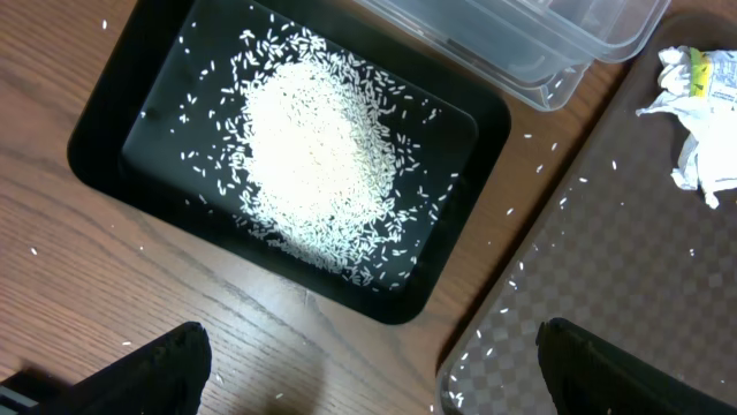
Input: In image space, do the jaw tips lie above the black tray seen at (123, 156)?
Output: no
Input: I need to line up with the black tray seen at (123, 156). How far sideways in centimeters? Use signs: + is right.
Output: -19.2
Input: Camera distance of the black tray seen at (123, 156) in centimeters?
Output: 28.8
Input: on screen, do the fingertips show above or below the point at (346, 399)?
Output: above
